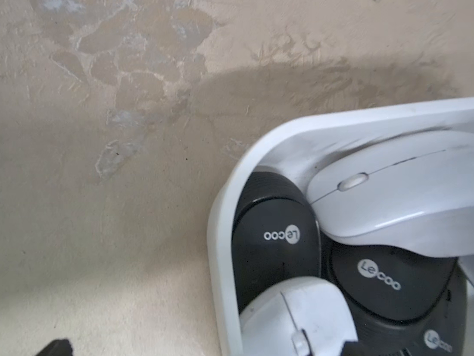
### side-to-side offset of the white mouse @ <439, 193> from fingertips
10.7 cm to the right

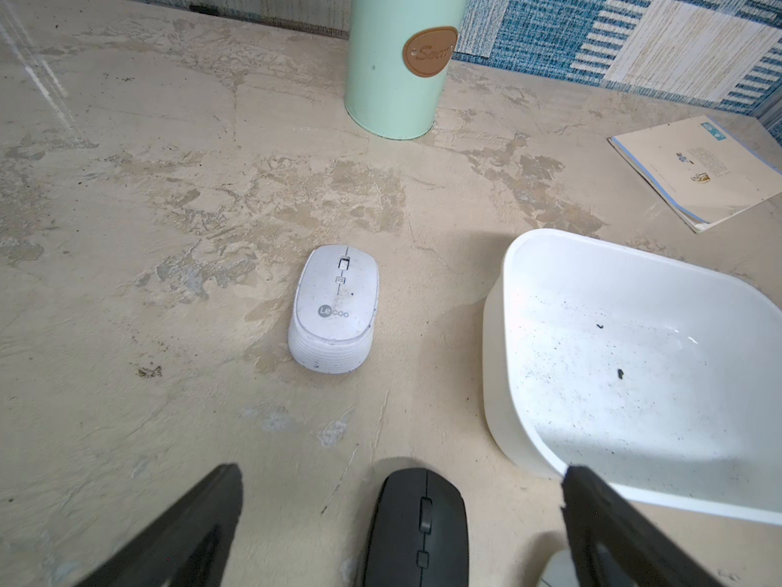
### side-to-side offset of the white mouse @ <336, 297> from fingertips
4.7 cm to the left

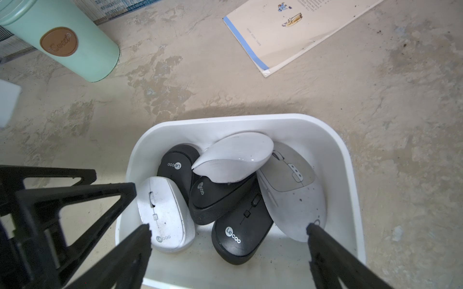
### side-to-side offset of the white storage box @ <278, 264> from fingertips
6.0 cm to the right

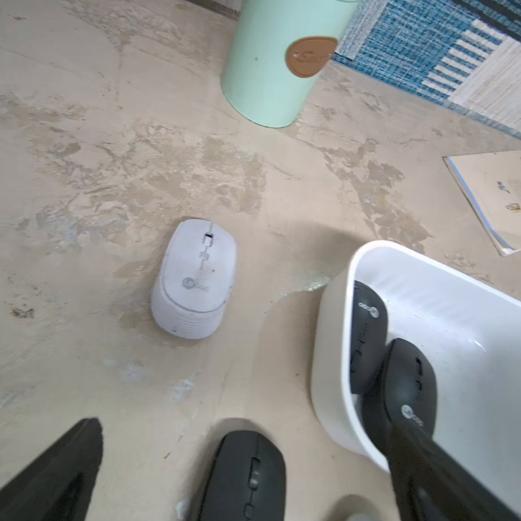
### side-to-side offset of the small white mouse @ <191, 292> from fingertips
4.1 cm to the left

